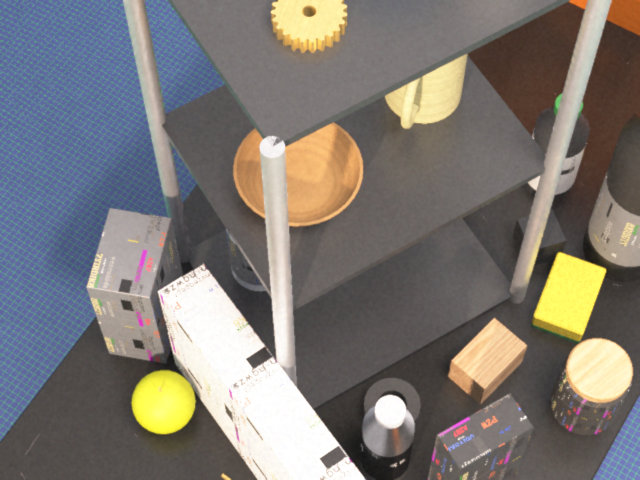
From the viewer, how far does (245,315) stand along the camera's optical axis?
5.243 ft

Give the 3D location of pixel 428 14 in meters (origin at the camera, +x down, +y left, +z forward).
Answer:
(-0.173, -0.083, 1.082)

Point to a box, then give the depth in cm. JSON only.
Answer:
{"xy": [134, 283], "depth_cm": 143.4}

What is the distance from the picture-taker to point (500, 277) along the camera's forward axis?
5.311 feet

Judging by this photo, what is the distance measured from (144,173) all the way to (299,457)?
122.3 centimetres

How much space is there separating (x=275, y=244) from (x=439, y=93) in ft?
0.92

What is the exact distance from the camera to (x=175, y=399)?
4.915 ft

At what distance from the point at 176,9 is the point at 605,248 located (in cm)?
67.9

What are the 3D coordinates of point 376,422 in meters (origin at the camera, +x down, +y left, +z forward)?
(0.182, -0.056, 1.401)

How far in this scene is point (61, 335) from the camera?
7.646ft

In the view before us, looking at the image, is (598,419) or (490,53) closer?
(598,419)

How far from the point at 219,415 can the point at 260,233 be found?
0.898 feet

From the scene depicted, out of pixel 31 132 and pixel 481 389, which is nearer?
pixel 481 389

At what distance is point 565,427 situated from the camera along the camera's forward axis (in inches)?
60.48

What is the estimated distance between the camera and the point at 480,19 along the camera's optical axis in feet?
3.54

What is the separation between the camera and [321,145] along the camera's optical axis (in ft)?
4.44

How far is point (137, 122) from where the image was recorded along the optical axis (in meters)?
2.52

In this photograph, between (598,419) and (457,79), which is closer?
(457,79)

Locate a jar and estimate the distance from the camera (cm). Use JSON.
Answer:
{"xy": [591, 386], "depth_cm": 144.9}
